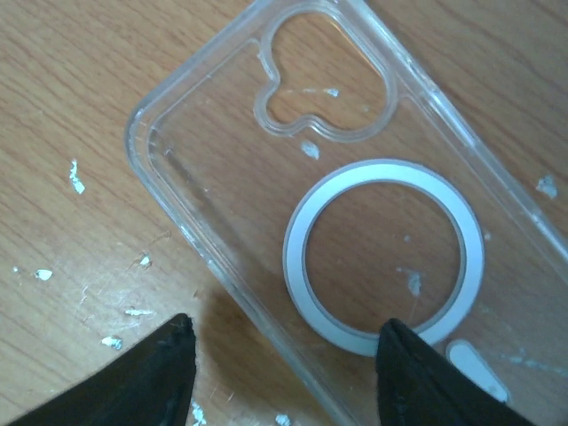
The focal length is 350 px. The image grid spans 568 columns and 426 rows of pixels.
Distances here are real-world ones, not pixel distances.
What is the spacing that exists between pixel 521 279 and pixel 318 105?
7.6 centimetres

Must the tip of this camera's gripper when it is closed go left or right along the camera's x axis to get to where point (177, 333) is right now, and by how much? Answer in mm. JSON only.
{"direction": "left", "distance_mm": 26}

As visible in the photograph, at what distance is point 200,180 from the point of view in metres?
0.10

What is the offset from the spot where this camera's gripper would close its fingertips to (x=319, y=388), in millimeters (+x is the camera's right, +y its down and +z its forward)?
(9, 19, 5)

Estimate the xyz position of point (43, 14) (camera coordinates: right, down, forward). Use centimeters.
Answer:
(-7.6, -6.2, 10.8)

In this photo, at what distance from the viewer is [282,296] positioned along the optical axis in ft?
0.33

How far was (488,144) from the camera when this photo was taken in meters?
0.10

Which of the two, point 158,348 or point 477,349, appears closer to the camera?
point 158,348

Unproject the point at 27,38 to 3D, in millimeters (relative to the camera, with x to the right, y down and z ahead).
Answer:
(-81, -55, 109)

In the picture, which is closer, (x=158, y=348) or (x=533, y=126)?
(x=158, y=348)

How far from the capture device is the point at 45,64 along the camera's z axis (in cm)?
10.8

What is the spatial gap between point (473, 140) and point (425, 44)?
3.1 cm

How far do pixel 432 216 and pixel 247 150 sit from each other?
57mm

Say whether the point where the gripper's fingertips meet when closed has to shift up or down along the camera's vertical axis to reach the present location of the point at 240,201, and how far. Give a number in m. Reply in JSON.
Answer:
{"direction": "up", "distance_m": 0.036}

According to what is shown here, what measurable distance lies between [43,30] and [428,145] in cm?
12.4

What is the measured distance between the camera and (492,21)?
9.9cm

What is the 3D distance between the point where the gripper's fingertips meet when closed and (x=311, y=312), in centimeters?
0.9

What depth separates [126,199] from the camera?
0.346 ft

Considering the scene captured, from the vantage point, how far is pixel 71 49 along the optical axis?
108 millimetres

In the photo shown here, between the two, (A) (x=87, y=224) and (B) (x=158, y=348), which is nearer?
(B) (x=158, y=348)

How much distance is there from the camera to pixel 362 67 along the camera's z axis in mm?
101

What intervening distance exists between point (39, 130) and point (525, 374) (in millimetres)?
162

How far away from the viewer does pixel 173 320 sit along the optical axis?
0.276 feet

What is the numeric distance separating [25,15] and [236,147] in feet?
0.26

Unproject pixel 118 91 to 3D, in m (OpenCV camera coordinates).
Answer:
(-0.051, -0.037, 0.106)
